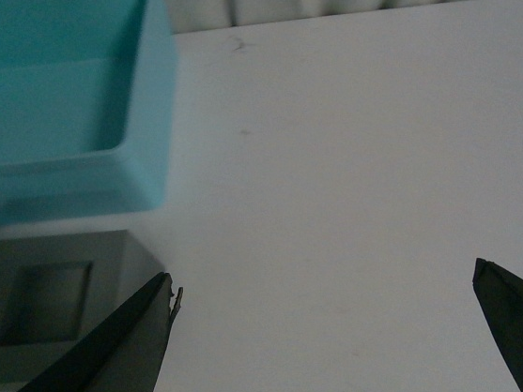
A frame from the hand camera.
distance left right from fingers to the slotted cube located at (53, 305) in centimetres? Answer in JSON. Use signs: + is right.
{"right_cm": -15.7}
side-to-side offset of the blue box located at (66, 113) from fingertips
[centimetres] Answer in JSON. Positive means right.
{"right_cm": -25.2}
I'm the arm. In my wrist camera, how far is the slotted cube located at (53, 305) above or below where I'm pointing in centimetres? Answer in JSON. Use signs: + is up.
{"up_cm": -11.8}
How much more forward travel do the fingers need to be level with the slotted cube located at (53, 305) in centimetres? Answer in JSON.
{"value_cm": 9.8}
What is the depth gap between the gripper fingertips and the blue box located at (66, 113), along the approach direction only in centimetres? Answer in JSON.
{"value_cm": 33.7}
